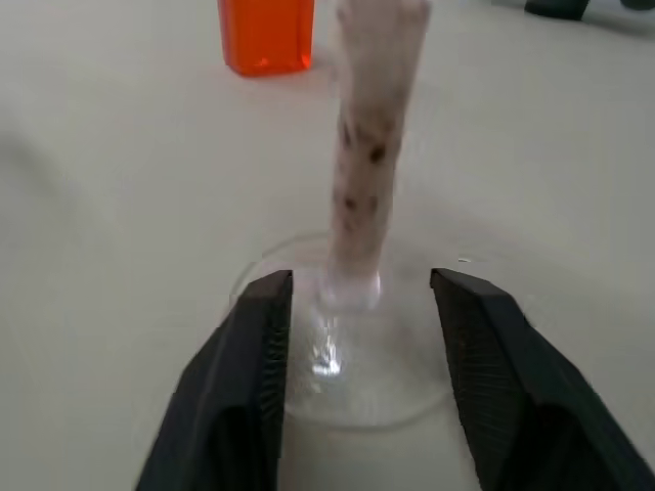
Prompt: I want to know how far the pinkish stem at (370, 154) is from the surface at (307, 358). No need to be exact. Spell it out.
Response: five centimetres

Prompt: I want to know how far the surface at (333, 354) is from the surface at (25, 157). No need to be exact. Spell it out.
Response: sixteen centimetres

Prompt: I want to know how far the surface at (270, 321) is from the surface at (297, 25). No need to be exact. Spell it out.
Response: twenty-two centimetres

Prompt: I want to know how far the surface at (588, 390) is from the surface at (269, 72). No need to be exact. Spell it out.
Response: twenty-four centimetres

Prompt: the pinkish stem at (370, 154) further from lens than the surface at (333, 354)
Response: no

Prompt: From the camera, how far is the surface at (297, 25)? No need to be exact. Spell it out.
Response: twenty-four centimetres

